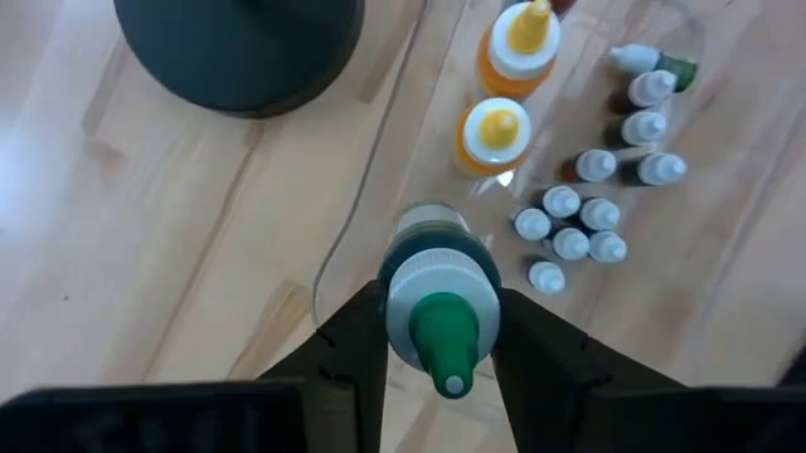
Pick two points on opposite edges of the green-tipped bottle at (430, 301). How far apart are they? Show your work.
True span ≈ 2.5 cm
Edge pixels: (387, 301), (498, 301)
Span in pixels = 498 - 387 = 111 px
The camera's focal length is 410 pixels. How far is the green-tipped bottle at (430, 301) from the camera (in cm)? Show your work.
Depth = focal length · true span / span in pixels = 410 · 2.5 / 111 = 9.2 cm
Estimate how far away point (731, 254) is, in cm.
25.5
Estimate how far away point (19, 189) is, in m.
0.290
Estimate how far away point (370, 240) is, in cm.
27.4
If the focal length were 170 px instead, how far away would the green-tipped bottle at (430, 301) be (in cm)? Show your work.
Depth = focal length · true span / span in pixels = 170 · 2.5 / 111 = 3.8 cm
